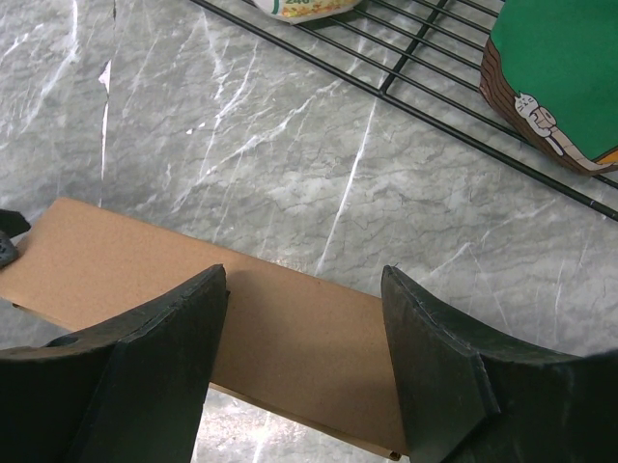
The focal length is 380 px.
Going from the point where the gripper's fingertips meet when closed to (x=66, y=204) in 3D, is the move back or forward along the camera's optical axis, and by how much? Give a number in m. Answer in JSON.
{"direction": "forward", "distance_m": 0.024}

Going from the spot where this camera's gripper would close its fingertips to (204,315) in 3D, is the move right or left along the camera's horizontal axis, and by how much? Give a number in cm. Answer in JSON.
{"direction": "left", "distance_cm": 3.0}

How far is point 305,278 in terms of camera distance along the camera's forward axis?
6.01 inches

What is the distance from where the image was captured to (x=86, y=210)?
171mm

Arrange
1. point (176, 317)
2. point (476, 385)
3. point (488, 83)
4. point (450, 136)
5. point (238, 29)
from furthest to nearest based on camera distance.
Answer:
point (238, 29) → point (450, 136) → point (488, 83) → point (176, 317) → point (476, 385)

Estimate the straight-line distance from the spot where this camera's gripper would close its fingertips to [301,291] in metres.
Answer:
0.006

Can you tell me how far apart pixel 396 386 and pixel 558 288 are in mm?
155

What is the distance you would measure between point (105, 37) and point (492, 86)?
296 millimetres

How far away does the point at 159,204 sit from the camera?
0.270 meters

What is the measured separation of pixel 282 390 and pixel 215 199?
0.164 metres

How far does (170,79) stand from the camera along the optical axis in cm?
28.9

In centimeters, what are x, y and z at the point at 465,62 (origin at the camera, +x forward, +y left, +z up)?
(25.2, -10.0, 11.2)

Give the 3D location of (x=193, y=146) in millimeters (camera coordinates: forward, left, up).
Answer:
(276, 89, 61)

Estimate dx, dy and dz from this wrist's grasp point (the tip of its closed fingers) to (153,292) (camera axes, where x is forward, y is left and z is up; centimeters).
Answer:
(0.2, 6.0, -0.7)

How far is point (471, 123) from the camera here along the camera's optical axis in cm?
25.1

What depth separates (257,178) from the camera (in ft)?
0.867

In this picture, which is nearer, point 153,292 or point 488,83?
point 153,292

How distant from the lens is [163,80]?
0.290 meters

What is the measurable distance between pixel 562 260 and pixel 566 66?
11.6 centimetres

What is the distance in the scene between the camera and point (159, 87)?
0.289 m

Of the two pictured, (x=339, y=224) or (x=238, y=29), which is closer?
(x=339, y=224)

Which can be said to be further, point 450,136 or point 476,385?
point 450,136

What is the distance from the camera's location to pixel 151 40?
0.980ft

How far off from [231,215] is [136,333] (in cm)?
18.2

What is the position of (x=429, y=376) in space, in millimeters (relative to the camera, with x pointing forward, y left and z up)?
(88, -26, -34)

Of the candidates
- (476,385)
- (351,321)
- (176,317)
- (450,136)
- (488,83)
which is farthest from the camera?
(450,136)

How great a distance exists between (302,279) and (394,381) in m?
0.051
